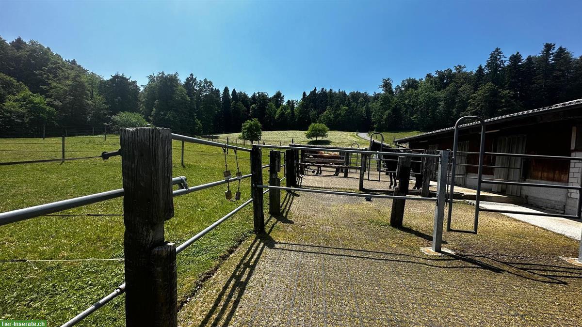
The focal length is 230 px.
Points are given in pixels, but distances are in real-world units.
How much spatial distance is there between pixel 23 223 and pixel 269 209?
392 centimetres

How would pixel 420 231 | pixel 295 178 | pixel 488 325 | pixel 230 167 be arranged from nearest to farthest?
pixel 488 325 < pixel 420 231 < pixel 295 178 < pixel 230 167

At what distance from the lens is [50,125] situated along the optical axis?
131 feet

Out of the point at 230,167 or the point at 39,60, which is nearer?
the point at 230,167

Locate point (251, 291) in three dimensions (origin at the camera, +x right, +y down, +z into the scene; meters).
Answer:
(-0.34, 1.11, 2.01)

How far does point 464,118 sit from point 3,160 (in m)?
15.5

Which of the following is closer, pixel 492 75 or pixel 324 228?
pixel 324 228

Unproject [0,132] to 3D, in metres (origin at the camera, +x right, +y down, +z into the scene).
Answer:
(-32.23, -3.44, 25.77)

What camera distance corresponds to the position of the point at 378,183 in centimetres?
975

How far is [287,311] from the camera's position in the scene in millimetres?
1797

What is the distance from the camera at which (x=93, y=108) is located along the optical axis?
47.6 metres

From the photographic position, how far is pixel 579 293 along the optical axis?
2225mm

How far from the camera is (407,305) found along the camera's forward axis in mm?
1904

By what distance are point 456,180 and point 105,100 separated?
76120 millimetres

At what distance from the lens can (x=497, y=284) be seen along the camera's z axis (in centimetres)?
230

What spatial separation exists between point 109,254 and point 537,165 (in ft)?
34.1

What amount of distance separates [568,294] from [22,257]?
18.1 feet

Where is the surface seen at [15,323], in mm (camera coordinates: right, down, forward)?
(-1479, 859, 1247)

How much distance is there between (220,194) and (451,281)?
5.29 meters

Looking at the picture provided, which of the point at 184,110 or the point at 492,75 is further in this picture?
the point at 492,75

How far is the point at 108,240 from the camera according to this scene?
305cm

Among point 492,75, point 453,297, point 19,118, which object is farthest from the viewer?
point 492,75

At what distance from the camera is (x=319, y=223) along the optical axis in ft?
13.2
